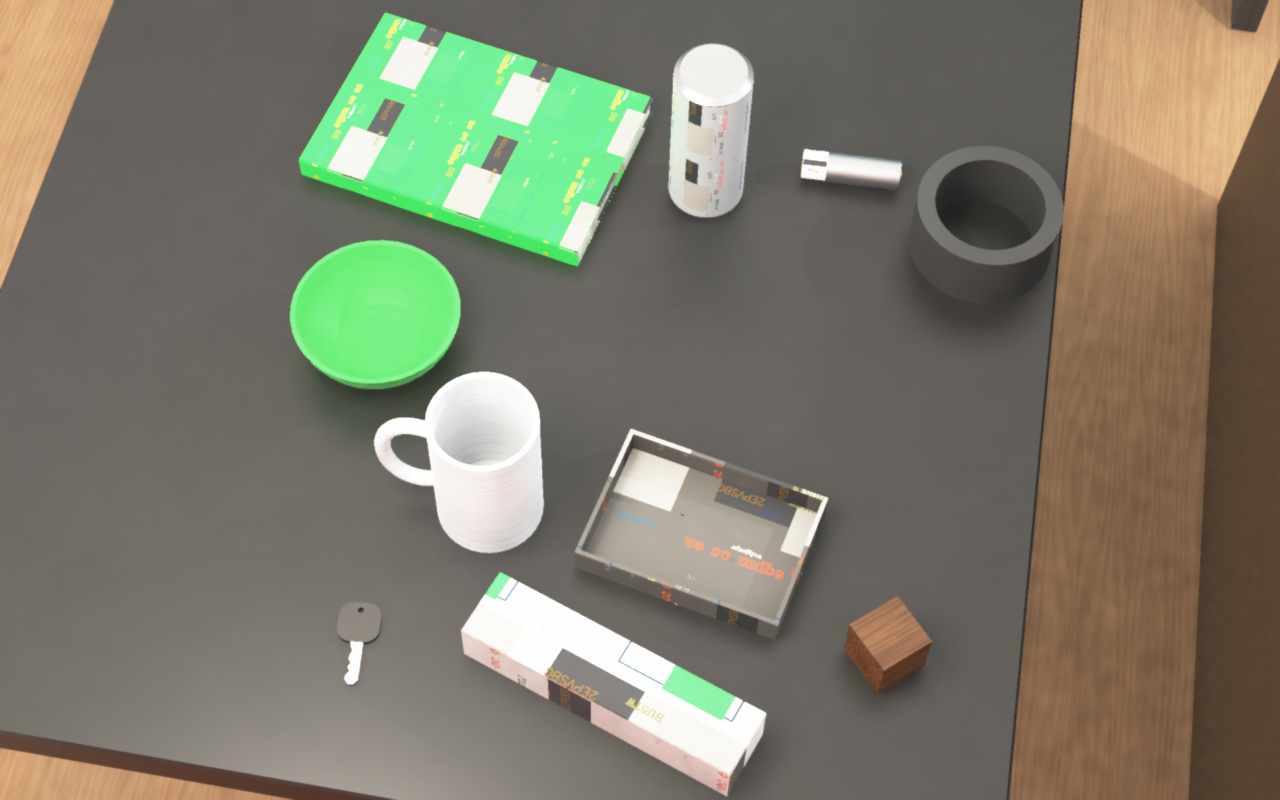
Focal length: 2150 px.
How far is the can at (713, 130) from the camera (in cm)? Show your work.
Actual size ≈ 5.2 cm
Edges: (671, 129), (748, 132)
Size in pixels = √((748 - 671)² + (132 - 129)²) = 77 px
Depth = focal length · actual size / size in pixels = 2150 · 5.2 / 77 = 145.2 cm
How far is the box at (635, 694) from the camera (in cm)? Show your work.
Actual size ≈ 19.1 cm
Edges: (476, 608), (749, 756)
Size in pixels = √((749 - 476)² + (756 - 608)²) = 311 px
Depth = focal length · actual size / size in pixels = 2150 · 19.1 / 311 = 132.0 cm
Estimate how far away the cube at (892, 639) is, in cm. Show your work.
Actual size ≈ 4.7 cm
Edges: (857, 666), (917, 622)
Size in pixels = √((917 - 857)² + (666 - 622)²) = 74 px
Depth = focal length · actual size / size in pixels = 2150 · 4.7 / 74 = 136.6 cm
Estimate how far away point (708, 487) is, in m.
1.408
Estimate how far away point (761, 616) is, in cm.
134.1
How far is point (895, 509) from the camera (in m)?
1.405
